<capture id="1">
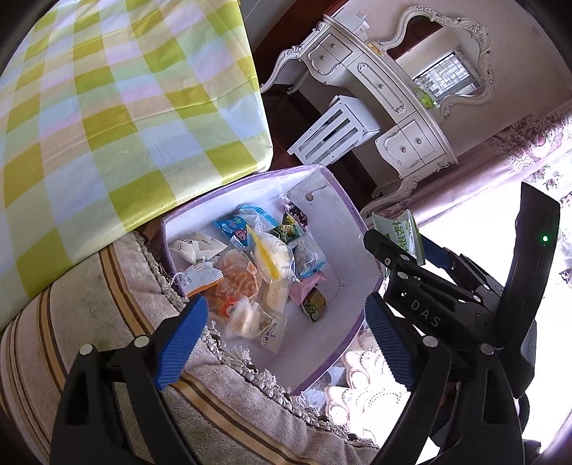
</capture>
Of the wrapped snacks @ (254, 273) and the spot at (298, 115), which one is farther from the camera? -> The spot at (298, 115).
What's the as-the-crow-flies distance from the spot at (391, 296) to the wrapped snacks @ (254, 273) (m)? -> 0.209 m.
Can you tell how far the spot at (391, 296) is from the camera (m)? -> 0.116 m.
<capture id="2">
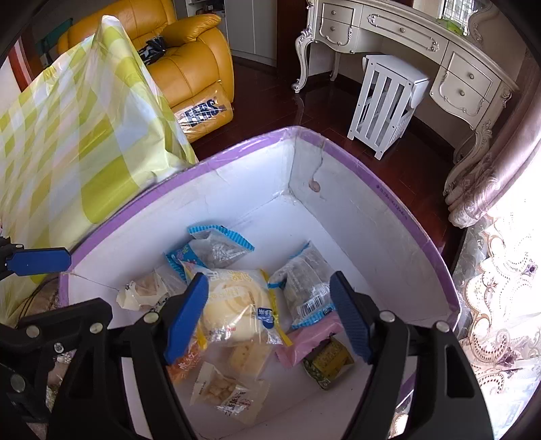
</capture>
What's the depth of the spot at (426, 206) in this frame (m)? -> 0.831 m.
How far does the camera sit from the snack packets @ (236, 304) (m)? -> 0.167 m.
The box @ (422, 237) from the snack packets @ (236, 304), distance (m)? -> 0.169 m.
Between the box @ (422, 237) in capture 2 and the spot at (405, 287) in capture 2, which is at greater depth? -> The spot at (405, 287) in capture 2.
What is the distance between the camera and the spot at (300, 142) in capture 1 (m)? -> 1.200 m.
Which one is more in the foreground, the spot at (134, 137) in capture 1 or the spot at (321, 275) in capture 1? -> The spot at (134, 137) in capture 1.
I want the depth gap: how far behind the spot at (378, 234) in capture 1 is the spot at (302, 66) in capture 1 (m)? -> 1.181 m.
